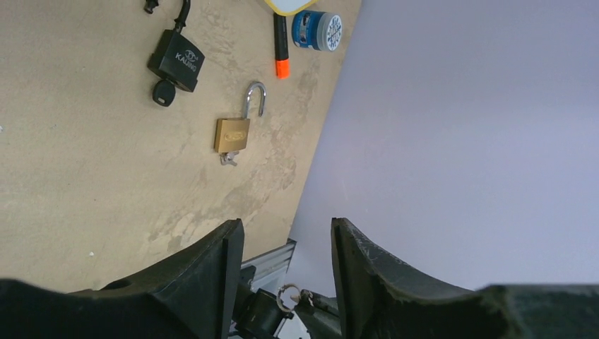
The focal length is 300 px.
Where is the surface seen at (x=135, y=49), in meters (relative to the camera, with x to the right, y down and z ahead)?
(-0.175, -0.128, 0.313)

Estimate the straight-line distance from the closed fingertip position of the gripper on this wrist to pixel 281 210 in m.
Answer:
0.598

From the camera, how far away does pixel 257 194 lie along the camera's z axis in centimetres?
61.9

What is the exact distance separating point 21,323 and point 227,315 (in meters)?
0.085

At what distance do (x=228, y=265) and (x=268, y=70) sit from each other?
1.505 feet

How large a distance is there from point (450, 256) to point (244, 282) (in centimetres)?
46.7

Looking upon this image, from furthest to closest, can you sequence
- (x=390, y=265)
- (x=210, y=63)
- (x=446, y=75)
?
(x=446, y=75) → (x=210, y=63) → (x=390, y=265)

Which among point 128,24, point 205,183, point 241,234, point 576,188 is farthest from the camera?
point 576,188

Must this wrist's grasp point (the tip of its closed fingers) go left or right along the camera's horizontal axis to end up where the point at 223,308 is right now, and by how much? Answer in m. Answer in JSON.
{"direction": "left", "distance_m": 0.021}

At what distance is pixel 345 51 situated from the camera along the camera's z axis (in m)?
0.766

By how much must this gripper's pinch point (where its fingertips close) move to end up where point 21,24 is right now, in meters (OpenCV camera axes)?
(-0.211, -0.139, 0.085)

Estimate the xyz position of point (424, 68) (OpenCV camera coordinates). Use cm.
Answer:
(28.9, -25.0, 72.6)

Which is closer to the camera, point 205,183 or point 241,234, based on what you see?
point 241,234

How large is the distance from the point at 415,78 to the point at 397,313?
0.769 m

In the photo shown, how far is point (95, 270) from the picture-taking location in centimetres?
35.5

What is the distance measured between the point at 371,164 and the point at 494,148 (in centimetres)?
27.3

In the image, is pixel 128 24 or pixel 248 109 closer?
pixel 128 24

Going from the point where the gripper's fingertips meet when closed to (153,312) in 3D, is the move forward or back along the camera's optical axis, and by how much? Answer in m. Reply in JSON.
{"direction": "back", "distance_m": 0.091}

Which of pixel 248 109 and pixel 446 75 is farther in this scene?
pixel 446 75

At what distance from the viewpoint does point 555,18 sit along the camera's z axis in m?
0.616

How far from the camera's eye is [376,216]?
0.766 metres

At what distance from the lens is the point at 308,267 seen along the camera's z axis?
84.9cm

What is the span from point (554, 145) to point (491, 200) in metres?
0.161

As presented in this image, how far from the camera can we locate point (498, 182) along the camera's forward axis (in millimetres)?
651

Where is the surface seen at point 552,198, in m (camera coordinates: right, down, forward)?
(0.504, 0.054, 0.608)

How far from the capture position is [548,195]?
0.612 m

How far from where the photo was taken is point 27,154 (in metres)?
0.262
